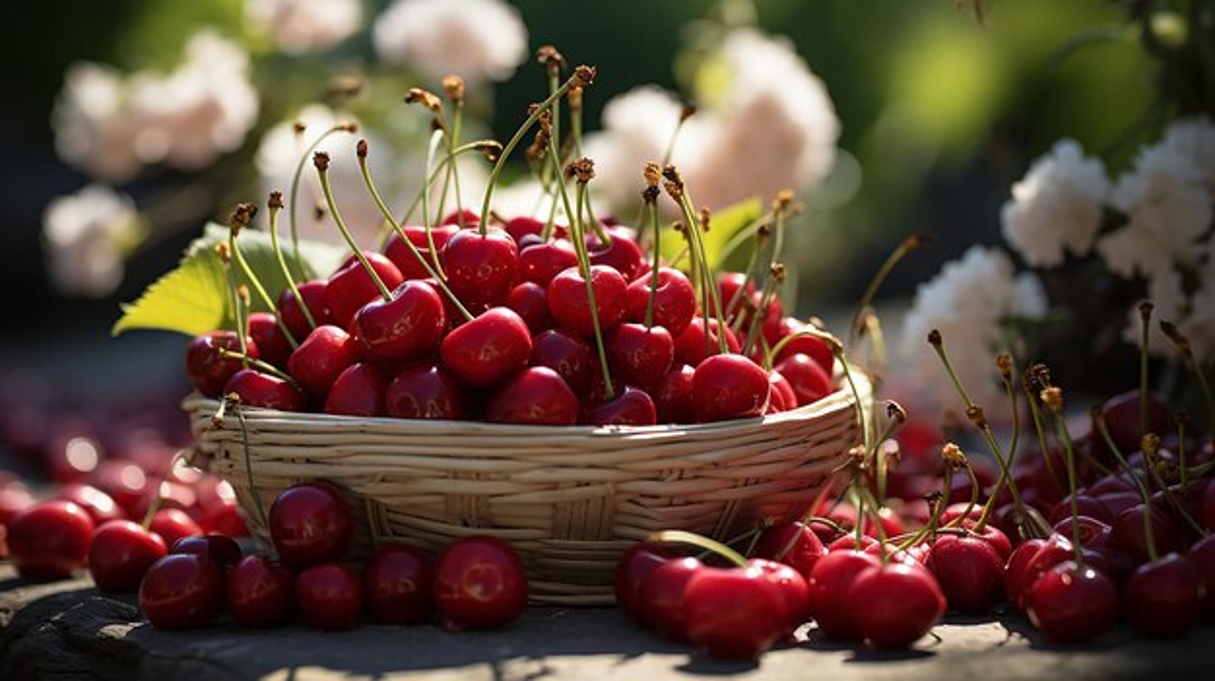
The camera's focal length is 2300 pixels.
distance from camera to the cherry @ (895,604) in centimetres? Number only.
54.4
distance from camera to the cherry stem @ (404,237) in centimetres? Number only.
61.1
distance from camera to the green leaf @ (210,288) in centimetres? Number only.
68.2
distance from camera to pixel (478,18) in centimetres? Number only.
99.4
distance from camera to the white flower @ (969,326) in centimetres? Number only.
79.3
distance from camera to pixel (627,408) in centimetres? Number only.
59.0
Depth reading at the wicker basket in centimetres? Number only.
57.8
